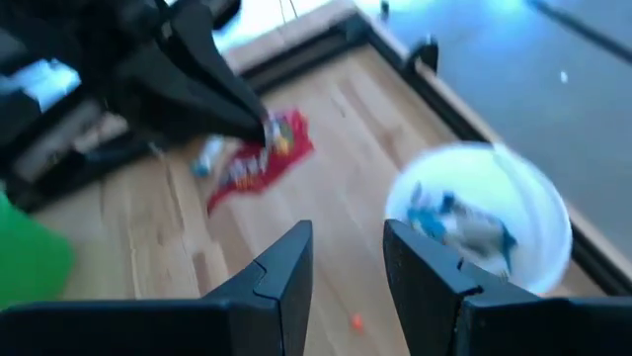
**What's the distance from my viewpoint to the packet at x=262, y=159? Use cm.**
The packet at x=262, y=159 sits about 16.9 cm away.

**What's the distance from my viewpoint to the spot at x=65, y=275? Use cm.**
The spot at x=65, y=275 sits about 45.9 cm away.

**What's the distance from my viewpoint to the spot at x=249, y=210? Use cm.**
The spot at x=249, y=210 sits about 46.2 cm away.

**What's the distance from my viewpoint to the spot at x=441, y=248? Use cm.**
The spot at x=441, y=248 sits about 8.2 cm away.

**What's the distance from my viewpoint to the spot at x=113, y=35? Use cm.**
The spot at x=113, y=35 sits about 15.8 cm away.

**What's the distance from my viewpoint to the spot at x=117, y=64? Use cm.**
The spot at x=117, y=64 sits about 15.3 cm away.

